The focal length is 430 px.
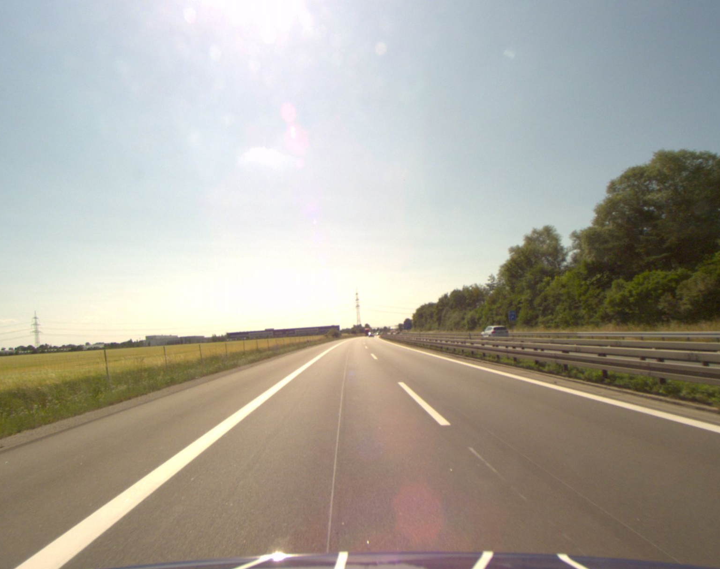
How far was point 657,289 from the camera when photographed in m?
36.2

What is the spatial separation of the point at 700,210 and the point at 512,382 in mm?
40567

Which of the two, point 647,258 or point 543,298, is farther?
point 543,298

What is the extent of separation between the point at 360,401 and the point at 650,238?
136ft

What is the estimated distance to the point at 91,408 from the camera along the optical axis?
1065cm

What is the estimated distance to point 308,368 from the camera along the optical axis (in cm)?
1996

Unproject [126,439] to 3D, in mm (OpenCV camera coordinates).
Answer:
(-3941, 2603, 6765)

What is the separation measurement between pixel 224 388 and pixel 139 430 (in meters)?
5.91

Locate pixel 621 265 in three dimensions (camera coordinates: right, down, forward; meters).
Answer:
(25.73, -1.55, 43.98)

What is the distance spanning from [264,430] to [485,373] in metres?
10.0

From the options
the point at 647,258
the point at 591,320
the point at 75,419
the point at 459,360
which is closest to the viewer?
the point at 75,419

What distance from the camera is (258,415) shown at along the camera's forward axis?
864 centimetres

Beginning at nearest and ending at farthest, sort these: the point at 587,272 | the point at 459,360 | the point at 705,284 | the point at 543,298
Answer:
the point at 459,360 → the point at 705,284 → the point at 587,272 → the point at 543,298

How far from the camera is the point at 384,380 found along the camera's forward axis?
13.8 metres

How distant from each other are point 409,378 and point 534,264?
64.7m

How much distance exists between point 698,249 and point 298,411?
136ft

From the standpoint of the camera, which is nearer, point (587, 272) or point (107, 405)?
point (107, 405)

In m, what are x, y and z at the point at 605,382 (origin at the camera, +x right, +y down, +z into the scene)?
(6.21, 2.53, 10.87)

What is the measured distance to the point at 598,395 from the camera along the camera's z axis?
998 centimetres

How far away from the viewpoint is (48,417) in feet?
34.2

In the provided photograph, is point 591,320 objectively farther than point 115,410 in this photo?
Yes

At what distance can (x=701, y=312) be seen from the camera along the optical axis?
32.3m

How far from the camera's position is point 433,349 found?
33.0 metres
